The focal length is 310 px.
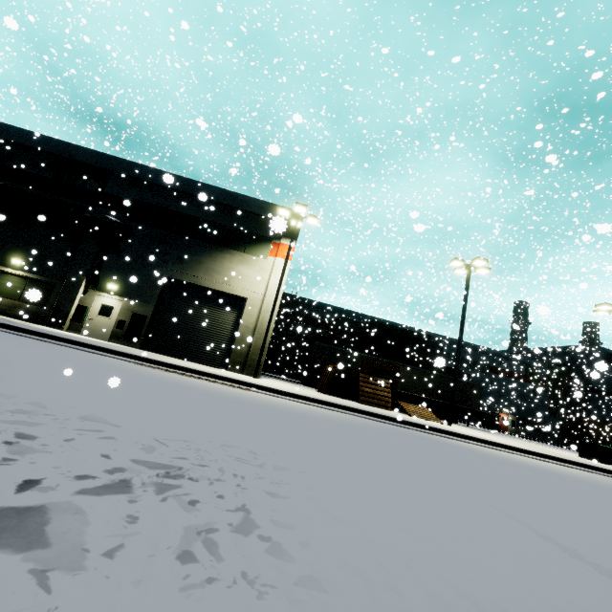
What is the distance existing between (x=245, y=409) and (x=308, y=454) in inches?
114

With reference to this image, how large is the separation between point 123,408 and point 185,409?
3.71ft

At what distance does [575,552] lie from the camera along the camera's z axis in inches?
112

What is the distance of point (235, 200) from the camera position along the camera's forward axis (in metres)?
19.6

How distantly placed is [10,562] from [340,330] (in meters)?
32.5

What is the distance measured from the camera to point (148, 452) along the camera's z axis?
2691mm

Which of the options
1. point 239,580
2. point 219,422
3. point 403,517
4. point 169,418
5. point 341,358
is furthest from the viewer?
point 341,358

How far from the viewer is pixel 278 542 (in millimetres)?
1812

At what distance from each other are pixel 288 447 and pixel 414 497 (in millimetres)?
1663

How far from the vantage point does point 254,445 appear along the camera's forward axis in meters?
3.80

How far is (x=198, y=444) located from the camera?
335 cm

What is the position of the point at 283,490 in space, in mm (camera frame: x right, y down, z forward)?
(-191, 1567, 2605)

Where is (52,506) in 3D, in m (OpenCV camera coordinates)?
(-1.34, 1.06, 1.62)

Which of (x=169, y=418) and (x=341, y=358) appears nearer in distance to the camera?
(x=169, y=418)

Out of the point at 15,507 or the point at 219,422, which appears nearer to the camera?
the point at 15,507

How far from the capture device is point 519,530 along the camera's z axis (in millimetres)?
3096

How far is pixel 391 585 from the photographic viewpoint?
1685mm

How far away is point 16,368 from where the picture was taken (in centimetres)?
495

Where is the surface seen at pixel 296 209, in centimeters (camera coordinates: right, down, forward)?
(-52, -553, 1759)

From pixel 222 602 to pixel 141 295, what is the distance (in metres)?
19.2

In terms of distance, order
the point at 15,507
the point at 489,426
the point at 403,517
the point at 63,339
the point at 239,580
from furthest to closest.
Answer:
the point at 489,426
the point at 63,339
the point at 403,517
the point at 15,507
the point at 239,580

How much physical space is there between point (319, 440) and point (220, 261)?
1568 centimetres

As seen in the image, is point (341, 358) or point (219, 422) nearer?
point (219, 422)
